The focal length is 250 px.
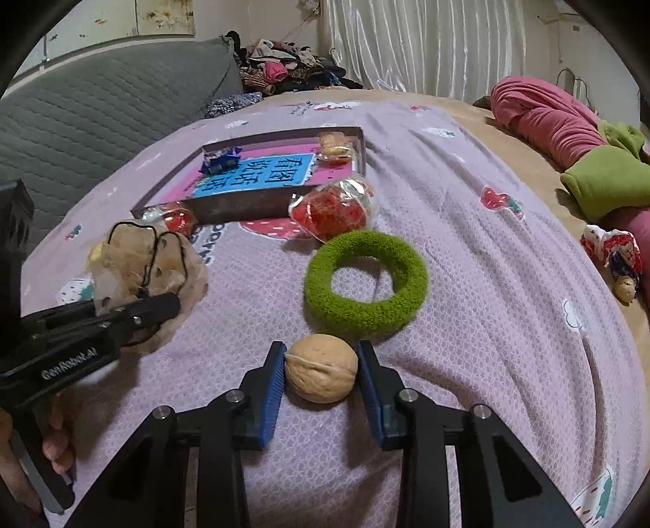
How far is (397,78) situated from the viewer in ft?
5.462

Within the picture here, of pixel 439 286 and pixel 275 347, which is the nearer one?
pixel 275 347

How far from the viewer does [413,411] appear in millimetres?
66

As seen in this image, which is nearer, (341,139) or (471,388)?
(471,388)

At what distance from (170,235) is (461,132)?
591 millimetres

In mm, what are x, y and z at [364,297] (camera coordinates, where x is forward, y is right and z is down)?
(154, 26, 8)

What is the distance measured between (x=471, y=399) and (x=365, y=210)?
144mm

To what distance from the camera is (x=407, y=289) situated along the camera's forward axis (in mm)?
134

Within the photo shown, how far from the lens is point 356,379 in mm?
113

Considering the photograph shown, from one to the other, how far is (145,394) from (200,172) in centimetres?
35.3

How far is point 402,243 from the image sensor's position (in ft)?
0.511

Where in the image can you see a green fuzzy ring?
(366,280)

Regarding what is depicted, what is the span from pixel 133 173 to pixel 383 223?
63.8 centimetres

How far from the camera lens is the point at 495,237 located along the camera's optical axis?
0.586 ft

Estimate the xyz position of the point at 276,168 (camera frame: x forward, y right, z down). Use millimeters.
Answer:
(325, -66, -165)

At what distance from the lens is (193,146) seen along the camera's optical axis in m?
0.483

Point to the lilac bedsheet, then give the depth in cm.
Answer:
[467, 260], 16.9 cm

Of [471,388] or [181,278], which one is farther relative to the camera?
[181,278]

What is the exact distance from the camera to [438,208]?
0.220 meters

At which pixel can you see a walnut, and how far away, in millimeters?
[321,368], 101 millimeters
